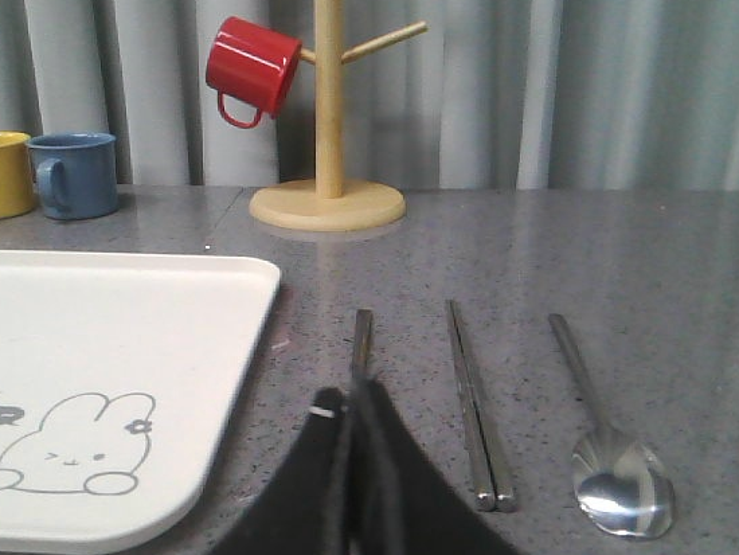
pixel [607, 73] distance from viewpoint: 0.683 m
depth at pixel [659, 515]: 0.253 m
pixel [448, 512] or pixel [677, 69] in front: pixel [448, 512]
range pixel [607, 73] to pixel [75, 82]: 0.553 m
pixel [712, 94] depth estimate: 0.687 m
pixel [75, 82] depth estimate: 0.685 m
